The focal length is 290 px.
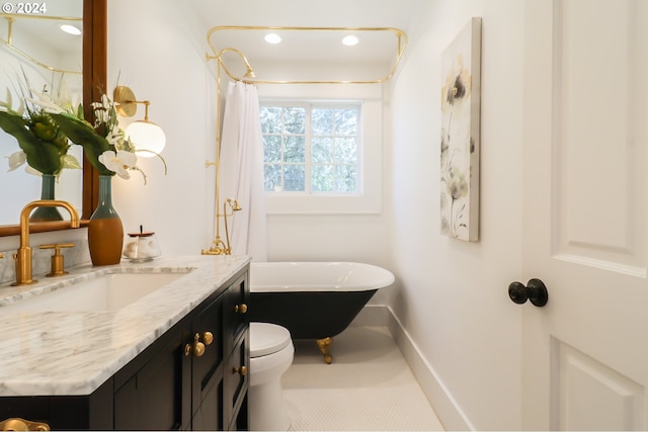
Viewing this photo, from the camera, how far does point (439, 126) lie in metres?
1.62

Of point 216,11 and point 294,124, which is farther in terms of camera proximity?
point 294,124

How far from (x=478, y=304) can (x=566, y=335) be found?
597 mm

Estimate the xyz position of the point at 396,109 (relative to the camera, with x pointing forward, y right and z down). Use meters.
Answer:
(2.61, 0.64, -0.94)

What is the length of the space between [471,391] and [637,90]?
4.13 feet

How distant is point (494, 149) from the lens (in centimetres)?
114

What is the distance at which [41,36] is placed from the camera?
965 millimetres

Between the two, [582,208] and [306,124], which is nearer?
[582,208]

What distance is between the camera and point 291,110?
3.03m

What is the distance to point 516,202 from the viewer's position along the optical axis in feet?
3.34

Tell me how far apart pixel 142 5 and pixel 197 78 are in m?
0.68

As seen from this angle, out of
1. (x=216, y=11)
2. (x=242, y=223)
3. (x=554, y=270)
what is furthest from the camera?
(x=242, y=223)

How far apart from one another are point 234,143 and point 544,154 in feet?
8.03

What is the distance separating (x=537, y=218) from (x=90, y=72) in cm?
166

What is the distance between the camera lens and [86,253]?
3.84 feet

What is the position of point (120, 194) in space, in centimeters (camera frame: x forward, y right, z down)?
(137, -95, -10)

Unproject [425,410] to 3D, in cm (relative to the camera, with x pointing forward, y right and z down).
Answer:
(166, 58, 110)

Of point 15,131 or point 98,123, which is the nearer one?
point 15,131

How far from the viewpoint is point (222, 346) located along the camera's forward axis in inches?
37.6

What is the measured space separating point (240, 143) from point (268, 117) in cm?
54

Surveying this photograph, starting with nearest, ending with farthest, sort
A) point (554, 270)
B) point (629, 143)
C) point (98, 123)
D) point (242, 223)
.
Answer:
point (629, 143) < point (554, 270) < point (98, 123) < point (242, 223)

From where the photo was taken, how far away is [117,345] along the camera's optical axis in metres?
0.47

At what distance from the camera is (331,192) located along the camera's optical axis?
302cm
